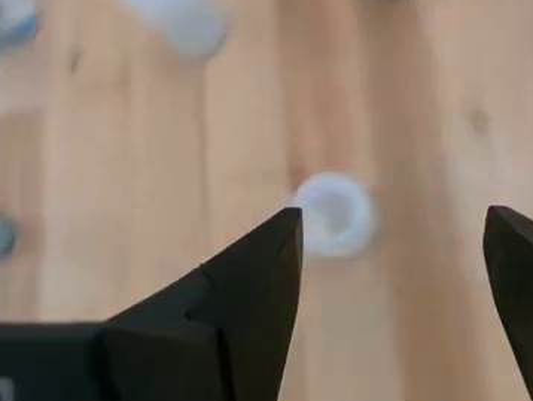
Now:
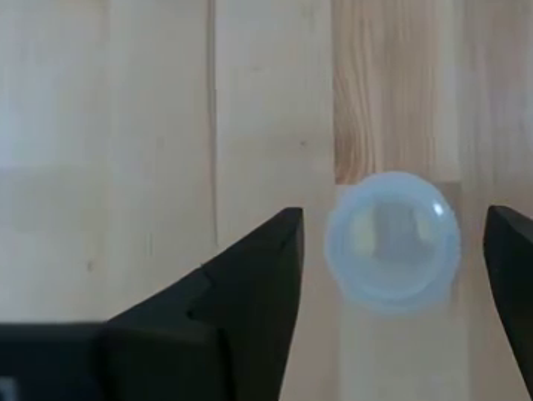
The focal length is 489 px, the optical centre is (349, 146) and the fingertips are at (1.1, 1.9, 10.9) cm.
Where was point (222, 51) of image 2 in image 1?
[210, 119]
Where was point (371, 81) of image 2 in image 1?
[310, 129]
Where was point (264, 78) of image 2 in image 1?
[238, 134]
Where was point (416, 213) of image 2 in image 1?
[347, 204]
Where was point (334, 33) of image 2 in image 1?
[284, 100]
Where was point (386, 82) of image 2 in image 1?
[320, 128]
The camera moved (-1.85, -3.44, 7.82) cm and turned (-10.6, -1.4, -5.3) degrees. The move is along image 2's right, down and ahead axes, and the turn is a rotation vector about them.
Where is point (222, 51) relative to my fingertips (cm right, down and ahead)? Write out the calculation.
Match in image 1: (210, 119)
Lens distortion: small
Corrected for the turn = (210, 119) rotated by (10.6, 1.4, 5.3) degrees = (226, 14)
Parallax in y = 14 - 51 = -37 px
Pixels from centre = 14 - 146 = -132 px
Depth = (focal length · move down - pixels from centre · move ahead) / parallax = (489 · (-3.44) - (-132) · 7.82) / (-37) = (-1682.16 - (-1032.24)) / (-37) = -649.92 / (-37) = 17.6 cm
Right of the camera = (x - centre x) · depth / focal length = (222 - 349) · 17.6 / 489 = -4.6 cm
Down from the camera = (y - centre y) · depth / focal length = (51 - 146) · 17.6 / 489 = -3.4 cm
Offset = (right, down, depth) - fingertips = (-4.6, -3.4, 17.6) - (1.1, 1.9, 10.9) = (-5.7, -5.3, 6.7) cm
If I closed now, would that point be between the fingertips? no
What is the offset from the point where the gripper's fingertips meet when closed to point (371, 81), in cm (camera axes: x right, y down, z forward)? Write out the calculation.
Match in image 1: (310, 129)
Lens distortion: small
Corrected for the turn = (310, 129) rotated by (10.6, 1.4, 5.3) degrees = (327, 34)
Parallax in y = 34 - 81 = -47 px
Pixels from centre = 34 - 146 = -112 px
Depth = (focal length · move down - pixels from centre · move ahead) / parallax = (489 · (-3.44) - (-112) · 7.82) / (-47) = (-1682.16 - (-875.84)) / (-47) = -806.32 / (-47) = 17.2 cm
Right of the camera = (x - centre x) · depth / focal length = (371 - 349) · 17.2 / 489 = 0.8 cm
Down from the camera = (y - centre y) · depth / focal length = (81 - 146) · 17.2 / 489 = -2.3 cm
Offset = (right, down, depth) - fingertips = (0.8, -2.3, 17.2) - (1.1, 1.9, 10.9) = (-0.3, -4.2, 6.3) cm
If I closed now, would that point be between the fingertips? no
